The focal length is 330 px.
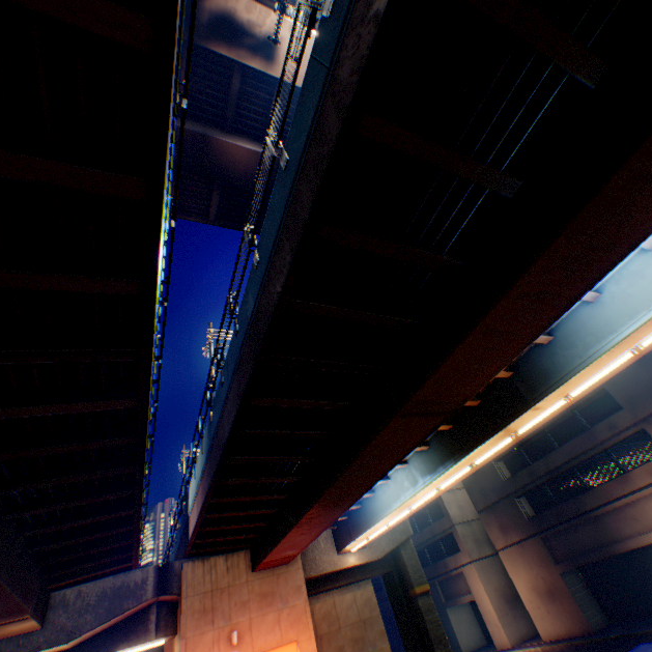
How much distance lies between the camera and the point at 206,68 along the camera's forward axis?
1561cm

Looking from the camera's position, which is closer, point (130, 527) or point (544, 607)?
point (130, 527)

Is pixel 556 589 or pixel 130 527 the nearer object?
pixel 130 527

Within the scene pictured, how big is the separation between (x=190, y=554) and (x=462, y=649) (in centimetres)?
2880

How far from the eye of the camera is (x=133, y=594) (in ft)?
53.1

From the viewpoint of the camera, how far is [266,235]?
7739mm

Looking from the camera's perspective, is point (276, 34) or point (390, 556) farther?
point (390, 556)

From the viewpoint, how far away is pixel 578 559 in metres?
22.9

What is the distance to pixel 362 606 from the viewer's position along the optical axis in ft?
70.6

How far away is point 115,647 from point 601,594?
30.3 m

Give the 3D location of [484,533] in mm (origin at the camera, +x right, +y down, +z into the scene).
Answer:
(15506, 20263, 32581)

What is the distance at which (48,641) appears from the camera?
562 inches

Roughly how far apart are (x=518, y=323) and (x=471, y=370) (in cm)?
156

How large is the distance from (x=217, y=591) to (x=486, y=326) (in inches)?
762

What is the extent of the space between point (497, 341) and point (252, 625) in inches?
748

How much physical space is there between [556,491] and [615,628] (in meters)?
7.76

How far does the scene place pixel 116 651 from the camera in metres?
15.9

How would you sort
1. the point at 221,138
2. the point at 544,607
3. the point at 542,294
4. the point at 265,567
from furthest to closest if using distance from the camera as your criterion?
the point at 544,607 → the point at 265,567 → the point at 221,138 → the point at 542,294

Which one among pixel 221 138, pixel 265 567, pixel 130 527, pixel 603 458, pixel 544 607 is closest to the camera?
pixel 130 527

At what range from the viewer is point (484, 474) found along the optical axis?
98.1 feet

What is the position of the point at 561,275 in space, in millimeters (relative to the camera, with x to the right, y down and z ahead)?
(4270, -924, 6006)

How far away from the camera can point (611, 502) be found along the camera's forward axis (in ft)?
70.9

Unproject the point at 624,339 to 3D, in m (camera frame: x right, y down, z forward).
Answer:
(7.95, 0.36, 8.83)
